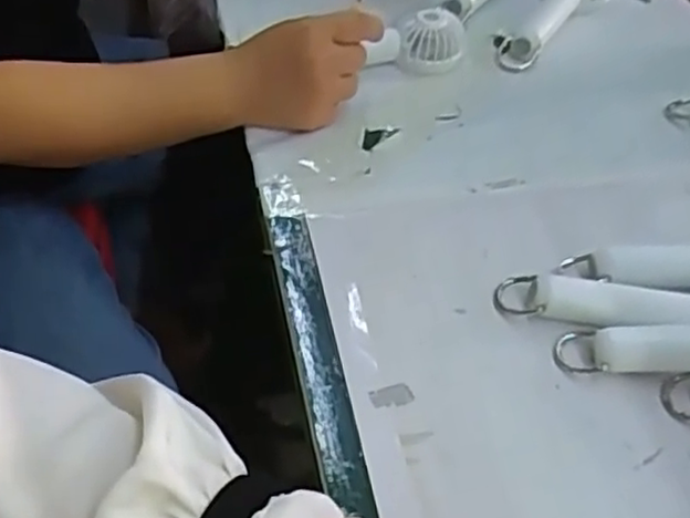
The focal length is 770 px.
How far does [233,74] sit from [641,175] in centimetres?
29.4

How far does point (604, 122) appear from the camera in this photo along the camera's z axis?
0.609 m

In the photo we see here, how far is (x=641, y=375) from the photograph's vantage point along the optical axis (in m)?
0.452

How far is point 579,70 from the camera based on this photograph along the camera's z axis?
0.649 metres

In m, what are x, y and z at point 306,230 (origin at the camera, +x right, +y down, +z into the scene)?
(-0.026, -0.018, 0.503)

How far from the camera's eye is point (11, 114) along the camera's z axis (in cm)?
49.0

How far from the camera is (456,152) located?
570 mm

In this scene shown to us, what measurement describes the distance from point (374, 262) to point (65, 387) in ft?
0.714

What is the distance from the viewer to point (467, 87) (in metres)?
0.622

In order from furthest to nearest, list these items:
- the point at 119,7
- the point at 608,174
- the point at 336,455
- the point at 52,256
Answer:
the point at 119,7 > the point at 52,256 > the point at 608,174 > the point at 336,455

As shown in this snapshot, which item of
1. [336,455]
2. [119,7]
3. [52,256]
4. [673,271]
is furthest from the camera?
[119,7]

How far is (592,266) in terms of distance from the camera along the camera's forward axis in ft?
1.639

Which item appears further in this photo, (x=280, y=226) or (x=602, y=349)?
(x=280, y=226)

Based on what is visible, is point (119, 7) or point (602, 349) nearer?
point (602, 349)

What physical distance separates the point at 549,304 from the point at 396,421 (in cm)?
11.9

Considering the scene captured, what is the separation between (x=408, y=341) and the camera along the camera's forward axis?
45.0cm

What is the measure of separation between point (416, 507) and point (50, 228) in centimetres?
44.2

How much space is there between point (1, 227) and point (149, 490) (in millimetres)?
432

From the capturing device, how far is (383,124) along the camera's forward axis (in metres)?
0.579

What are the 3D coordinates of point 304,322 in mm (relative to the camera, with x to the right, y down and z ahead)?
(-25, 38, 451)

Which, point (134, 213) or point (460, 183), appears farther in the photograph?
point (134, 213)

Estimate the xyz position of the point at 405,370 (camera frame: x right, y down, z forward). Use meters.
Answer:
(0.032, 0.063, 0.437)

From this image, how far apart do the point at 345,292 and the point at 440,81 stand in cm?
23.2
